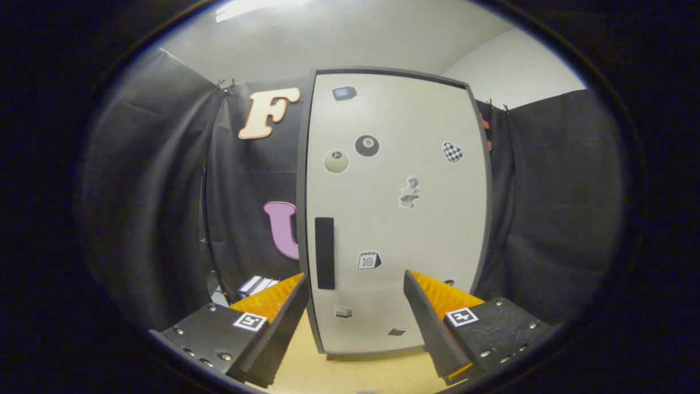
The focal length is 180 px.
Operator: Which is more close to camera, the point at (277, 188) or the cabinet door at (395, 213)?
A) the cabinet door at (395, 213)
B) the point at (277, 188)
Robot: A
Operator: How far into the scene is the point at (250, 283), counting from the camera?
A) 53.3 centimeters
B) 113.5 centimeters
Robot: A
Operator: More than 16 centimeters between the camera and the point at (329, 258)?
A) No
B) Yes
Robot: B
